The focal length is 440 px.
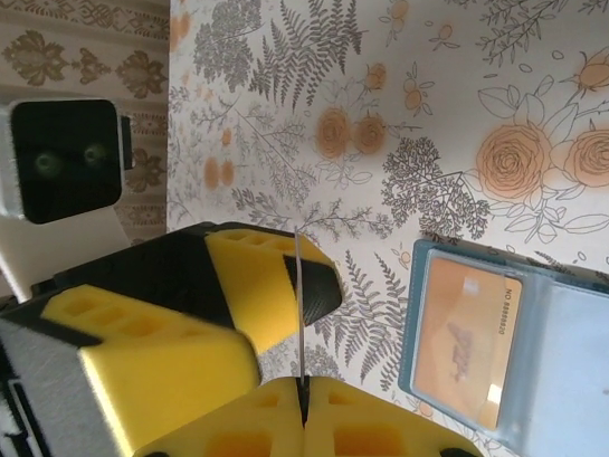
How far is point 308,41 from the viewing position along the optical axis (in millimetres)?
360

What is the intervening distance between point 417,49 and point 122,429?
264 mm

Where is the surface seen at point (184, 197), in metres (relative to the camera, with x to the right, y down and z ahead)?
(-0.160, -0.042, 0.582)

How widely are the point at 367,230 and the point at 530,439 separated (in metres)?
0.16

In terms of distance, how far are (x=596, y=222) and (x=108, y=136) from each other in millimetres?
216

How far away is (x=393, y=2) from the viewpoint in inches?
11.39

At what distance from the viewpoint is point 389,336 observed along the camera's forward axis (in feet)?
1.01

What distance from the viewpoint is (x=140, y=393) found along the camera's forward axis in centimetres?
10.2

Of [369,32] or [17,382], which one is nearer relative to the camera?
[17,382]

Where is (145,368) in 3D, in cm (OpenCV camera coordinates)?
(-3.8, 3.3, 10.2)

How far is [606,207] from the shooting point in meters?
0.20

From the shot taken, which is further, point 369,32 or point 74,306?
point 369,32

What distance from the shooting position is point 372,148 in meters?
0.31

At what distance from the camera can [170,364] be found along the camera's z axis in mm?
103

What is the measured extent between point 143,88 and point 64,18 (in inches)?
5.14

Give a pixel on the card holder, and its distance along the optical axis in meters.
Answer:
(580, 390), 0.202 meters

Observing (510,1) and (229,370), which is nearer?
(229,370)

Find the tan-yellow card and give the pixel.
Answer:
(463, 340)

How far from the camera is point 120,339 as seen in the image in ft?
0.34
